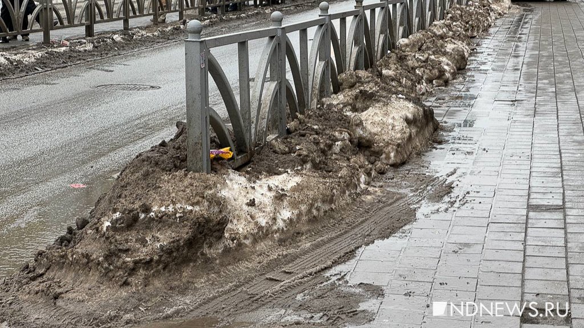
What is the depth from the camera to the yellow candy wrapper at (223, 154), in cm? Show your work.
Edges: (209, 156), (233, 152)
Actual span parallel to the image plane ≈ 18.2 cm
Span in pixels = √((233 - 209)² + (156 - 152)²) = 24 px
Focal length ≈ 800 px
Distance from the camera = focal length · actual span / span in pixels = 800 · 18.2 / 24 = 606.7 cm
